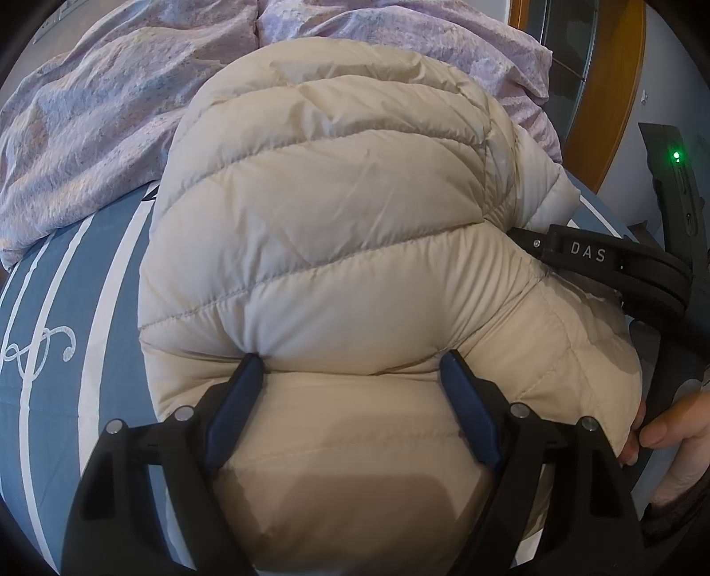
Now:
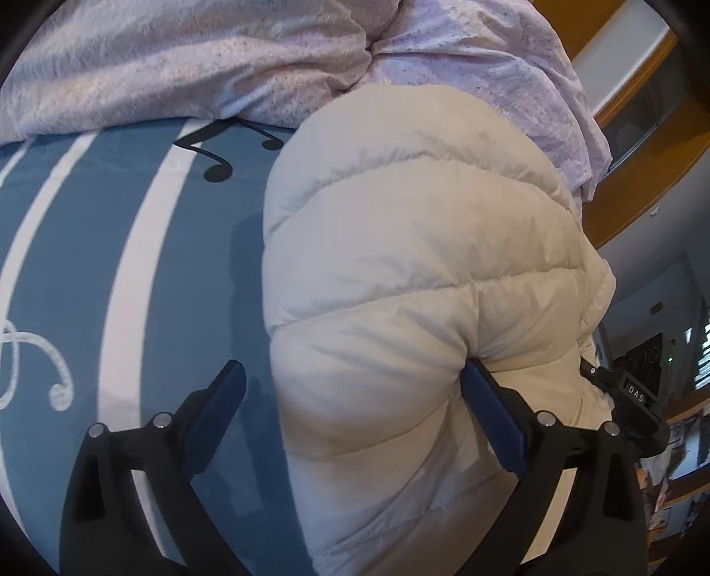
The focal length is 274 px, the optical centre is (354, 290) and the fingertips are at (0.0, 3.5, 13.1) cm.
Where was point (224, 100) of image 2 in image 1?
[165, 160]
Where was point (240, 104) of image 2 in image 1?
[169, 158]
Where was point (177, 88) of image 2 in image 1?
[131, 165]
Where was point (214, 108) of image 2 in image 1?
[162, 168]
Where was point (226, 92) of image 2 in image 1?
[163, 154]
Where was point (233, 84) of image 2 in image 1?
[164, 148]
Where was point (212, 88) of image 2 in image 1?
[155, 156]
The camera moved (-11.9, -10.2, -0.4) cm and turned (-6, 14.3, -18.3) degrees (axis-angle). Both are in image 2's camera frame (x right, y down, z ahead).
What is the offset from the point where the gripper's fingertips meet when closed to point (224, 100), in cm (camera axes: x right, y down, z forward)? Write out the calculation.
Match in image 1: (165, 160)
Lens distortion: too large to triangulate
Estimated depth ≈ 19.5 cm
Right of the camera ≈ -12.5 cm
Down from the camera ≈ -18.3 cm
From the fingertips = (right, down, depth) - fingertips = (-12.5, -18.3, 19.5) - (0.0, 3.5, 13.1) = (-12.5, -21.8, 6.4) cm
Would closing now pinch that exact spot? no
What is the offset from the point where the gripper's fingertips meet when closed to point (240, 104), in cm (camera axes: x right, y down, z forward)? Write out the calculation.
Match in image 1: (169, 158)
Lens distortion: too large to triangulate
Estimated depth ≈ 20.5 cm
Right of the camera ≈ -11.0 cm
Down from the camera ≈ -18.1 cm
From the fingertips = (right, down, depth) - fingertips = (-11.0, -18.1, 20.5) - (0.0, 3.5, 13.1) = (-11.0, -21.6, 7.4) cm
Would closing now pinch that exact spot? no
